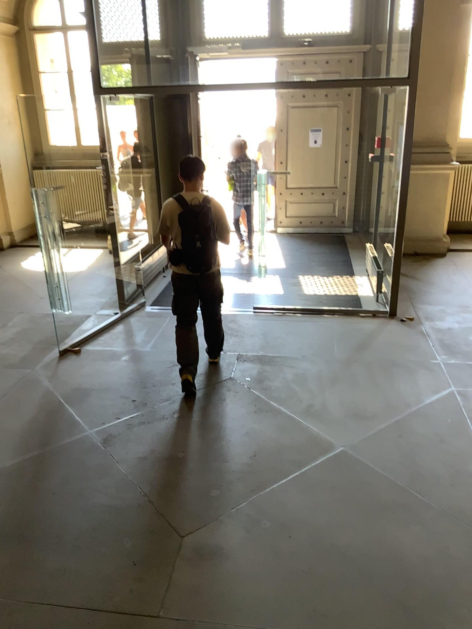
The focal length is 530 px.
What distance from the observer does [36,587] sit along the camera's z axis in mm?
2500

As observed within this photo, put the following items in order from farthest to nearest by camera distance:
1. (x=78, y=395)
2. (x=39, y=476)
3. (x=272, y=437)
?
(x=78, y=395) > (x=272, y=437) > (x=39, y=476)

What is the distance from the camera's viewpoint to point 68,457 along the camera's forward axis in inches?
134

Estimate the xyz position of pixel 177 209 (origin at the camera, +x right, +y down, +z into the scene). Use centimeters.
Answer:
(-43, -73, 388)

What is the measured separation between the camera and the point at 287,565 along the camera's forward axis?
2588 millimetres

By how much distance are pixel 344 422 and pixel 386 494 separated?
75 cm

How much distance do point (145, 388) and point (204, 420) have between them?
68 cm

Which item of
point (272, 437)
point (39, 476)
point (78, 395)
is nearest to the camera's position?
point (39, 476)

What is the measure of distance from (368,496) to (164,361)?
226cm

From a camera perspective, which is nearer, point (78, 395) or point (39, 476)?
point (39, 476)

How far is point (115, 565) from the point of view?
2.61 m

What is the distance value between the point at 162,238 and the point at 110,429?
1469mm

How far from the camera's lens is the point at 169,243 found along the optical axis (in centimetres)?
401

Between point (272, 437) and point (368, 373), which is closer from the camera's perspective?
point (272, 437)

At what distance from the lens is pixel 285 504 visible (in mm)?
2980

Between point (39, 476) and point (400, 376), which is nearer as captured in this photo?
point (39, 476)

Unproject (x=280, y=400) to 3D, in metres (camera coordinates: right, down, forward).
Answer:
(0.35, 0.71, 4.03)

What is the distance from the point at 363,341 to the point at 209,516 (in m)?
2.59

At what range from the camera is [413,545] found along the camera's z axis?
268 centimetres

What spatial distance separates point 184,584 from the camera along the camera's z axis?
2.49 m

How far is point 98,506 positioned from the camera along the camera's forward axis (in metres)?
2.99

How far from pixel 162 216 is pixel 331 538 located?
8.28 ft

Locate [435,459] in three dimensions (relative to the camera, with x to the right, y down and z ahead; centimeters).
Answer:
(126, 96, 331)
